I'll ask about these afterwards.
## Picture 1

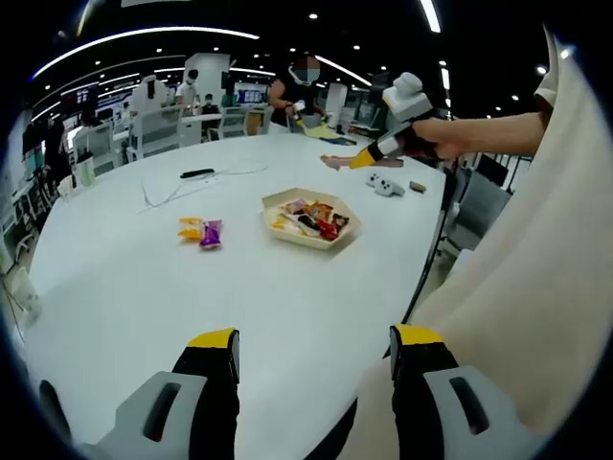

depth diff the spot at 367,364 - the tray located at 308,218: -21.1 cm
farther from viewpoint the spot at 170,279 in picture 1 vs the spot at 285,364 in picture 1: the spot at 170,279 in picture 1
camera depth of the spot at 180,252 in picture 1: 31.0 cm
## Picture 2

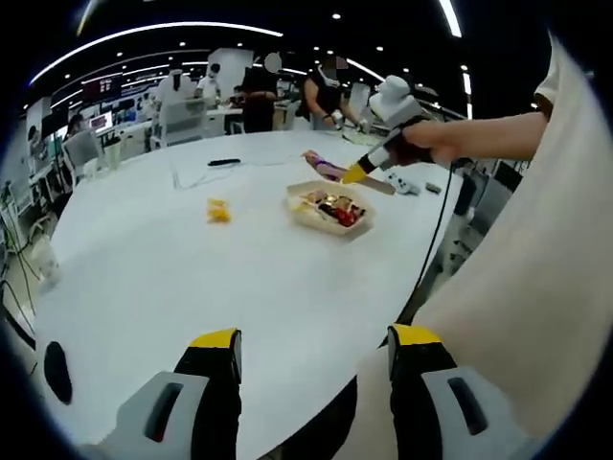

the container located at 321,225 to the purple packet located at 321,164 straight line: 12.2 cm
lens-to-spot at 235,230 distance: 37.6 cm
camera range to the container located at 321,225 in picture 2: 40.5 cm
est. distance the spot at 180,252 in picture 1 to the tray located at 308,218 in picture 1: 26.4 cm
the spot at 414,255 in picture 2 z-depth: 40.3 cm
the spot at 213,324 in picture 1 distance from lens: 22.4 cm
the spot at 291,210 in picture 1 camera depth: 44.3 cm
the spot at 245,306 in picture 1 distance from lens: 25.8 cm
